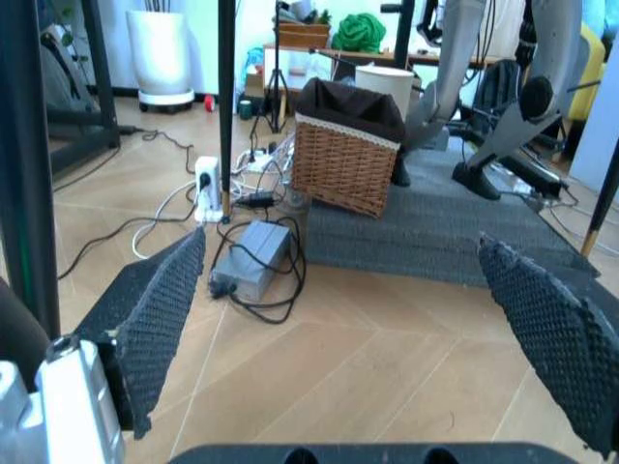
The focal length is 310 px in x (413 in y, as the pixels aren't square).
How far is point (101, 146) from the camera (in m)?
1.529
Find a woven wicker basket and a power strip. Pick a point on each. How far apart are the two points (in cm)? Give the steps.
Woven wicker basket: at (342, 166), depth ≈ 91.4 cm
Power strip: at (265, 239), depth ≈ 95.4 cm
Offset in the image plane ≈ 28.0 cm
Depth offset = 95.4 − 91.4 = 4.0 cm
Distance = √(offset in the image plane² + depth offset²) = √(28.0² + 4.0²) = 28.3 cm
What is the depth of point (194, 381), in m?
0.637
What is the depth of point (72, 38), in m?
2.053
